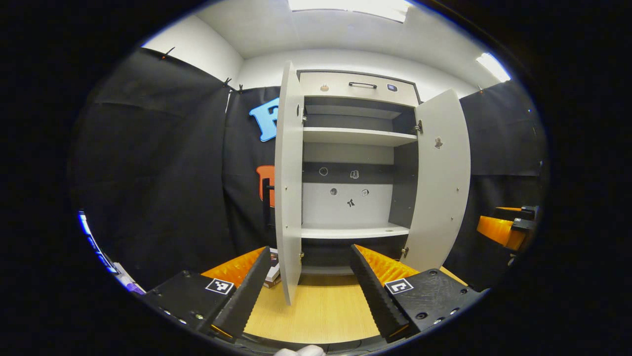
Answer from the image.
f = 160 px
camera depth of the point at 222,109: 83 cm
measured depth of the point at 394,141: 59 cm
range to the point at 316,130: 50 cm
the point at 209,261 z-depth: 72 cm
